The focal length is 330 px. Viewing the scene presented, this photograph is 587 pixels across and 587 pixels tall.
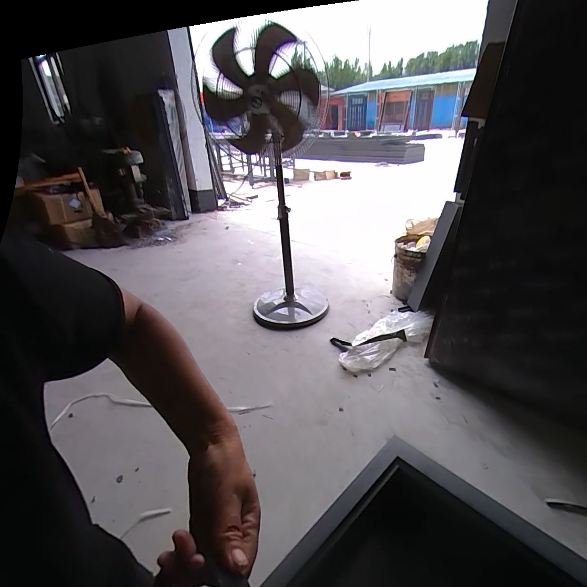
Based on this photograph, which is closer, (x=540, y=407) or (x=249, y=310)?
(x=540, y=407)

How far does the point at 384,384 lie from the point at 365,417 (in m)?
0.178

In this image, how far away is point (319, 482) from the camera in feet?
3.641

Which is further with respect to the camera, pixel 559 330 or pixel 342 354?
pixel 342 354

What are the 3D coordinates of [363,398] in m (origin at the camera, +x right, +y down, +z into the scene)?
(0.284, 0.429, 1.360)

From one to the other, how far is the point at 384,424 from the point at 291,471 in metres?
0.388

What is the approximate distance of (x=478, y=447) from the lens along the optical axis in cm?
113.4

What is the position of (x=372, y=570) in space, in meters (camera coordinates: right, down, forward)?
(0.178, 0.626, 0.755)

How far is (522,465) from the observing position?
3.490 feet

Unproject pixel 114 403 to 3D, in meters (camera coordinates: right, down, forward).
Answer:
(-0.730, 0.448, 1.367)

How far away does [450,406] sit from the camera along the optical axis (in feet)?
4.193

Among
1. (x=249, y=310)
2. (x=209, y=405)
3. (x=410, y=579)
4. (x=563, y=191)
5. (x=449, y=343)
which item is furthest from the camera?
(x=249, y=310)

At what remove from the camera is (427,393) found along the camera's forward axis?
135.1cm

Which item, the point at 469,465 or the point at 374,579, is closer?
the point at 374,579

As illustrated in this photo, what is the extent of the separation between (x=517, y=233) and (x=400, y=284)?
0.886m

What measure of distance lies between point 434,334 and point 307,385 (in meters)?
0.589

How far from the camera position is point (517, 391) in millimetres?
1276

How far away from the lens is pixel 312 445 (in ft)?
3.877

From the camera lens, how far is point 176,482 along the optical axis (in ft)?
3.574

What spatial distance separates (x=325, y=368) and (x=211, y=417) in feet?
3.997

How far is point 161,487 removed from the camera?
107.0cm

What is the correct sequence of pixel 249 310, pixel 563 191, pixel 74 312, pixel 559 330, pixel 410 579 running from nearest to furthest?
pixel 74 312
pixel 410 579
pixel 563 191
pixel 559 330
pixel 249 310

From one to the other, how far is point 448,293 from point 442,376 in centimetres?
35.1
